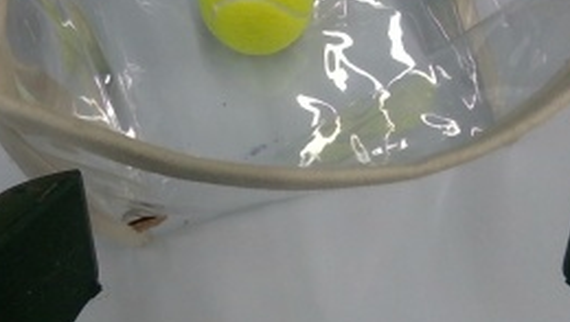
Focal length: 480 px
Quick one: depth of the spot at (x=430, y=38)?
31.6 centimetres
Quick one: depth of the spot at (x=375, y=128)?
30.8 centimetres
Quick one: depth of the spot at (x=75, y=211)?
8.2 centimetres
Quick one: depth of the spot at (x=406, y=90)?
31.2 centimetres
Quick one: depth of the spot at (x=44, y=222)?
7.3 centimetres
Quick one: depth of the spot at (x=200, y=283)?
29.3 centimetres
